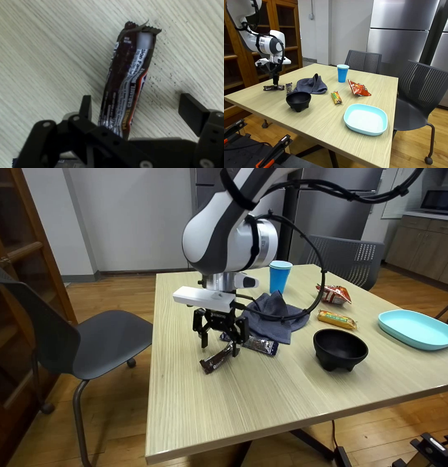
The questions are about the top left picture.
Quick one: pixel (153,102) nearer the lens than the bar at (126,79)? No
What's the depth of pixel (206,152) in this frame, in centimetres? 7.8 cm
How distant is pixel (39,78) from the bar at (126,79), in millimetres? 92 mm
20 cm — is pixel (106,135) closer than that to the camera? Yes
